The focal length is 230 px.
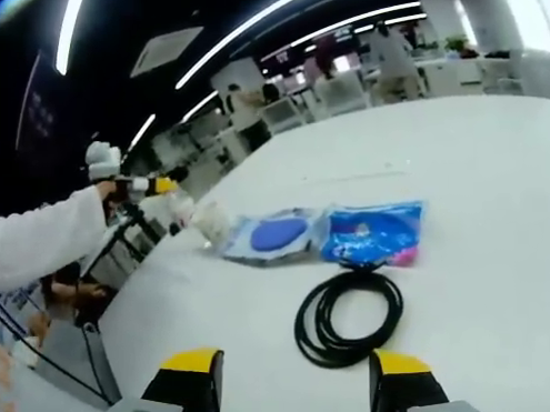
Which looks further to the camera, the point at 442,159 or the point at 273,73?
the point at 273,73

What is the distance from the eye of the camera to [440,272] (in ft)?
0.632

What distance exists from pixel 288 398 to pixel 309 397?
0.022 m

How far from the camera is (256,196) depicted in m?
0.623

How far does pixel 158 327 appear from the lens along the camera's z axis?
1.167ft

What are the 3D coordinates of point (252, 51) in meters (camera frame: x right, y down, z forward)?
(-0.549, -3.484, 4.429)

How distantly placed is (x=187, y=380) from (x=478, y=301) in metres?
0.236

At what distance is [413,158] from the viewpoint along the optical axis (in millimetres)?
403

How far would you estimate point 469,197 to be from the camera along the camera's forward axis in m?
0.248

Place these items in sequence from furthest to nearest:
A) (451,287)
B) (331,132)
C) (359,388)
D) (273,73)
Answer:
(273,73) > (331,132) > (451,287) > (359,388)

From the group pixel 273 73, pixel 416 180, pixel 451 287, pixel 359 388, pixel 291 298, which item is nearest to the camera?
pixel 359 388

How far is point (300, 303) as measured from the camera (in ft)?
0.845

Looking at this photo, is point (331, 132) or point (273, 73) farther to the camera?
point (273, 73)

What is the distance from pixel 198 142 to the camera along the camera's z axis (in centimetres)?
504.2

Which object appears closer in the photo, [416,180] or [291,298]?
[291,298]

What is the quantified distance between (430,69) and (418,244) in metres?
2.998

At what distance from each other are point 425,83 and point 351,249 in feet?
9.866

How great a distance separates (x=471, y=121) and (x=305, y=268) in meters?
0.569

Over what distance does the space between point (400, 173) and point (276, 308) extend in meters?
0.313

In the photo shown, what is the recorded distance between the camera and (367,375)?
0.488 feet

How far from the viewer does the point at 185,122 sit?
482.7cm

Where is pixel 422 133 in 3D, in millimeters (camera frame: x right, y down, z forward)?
(352, -191, 475)

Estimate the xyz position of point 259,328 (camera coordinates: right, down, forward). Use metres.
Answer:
(-0.021, 0.146, 0.255)
